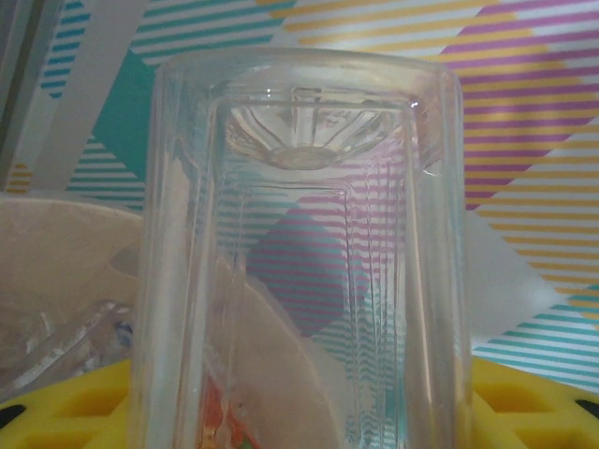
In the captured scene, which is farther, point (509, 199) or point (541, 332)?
point (541, 332)

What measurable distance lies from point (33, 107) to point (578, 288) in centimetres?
45.6

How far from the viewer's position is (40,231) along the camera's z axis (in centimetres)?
19.9

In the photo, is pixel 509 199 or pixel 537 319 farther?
pixel 537 319

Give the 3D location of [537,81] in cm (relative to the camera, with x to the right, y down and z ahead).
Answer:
(13.7, -8.1, 20.5)

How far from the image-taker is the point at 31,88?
0.315m

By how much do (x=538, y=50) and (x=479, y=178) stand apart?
0.076 meters

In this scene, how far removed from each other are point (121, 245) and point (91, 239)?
1.8 centimetres

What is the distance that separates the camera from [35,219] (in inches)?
7.63

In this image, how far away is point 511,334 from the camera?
0.875ft

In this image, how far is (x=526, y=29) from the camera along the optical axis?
0.198 m

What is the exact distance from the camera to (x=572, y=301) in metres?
0.244

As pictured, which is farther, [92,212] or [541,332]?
[541,332]

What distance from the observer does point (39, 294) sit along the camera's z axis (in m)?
0.227

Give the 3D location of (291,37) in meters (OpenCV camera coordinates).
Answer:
(-0.002, -0.122, 0.237)

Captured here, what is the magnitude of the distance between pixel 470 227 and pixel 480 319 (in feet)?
0.243

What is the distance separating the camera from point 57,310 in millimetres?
242

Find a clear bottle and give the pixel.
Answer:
[299, 263]
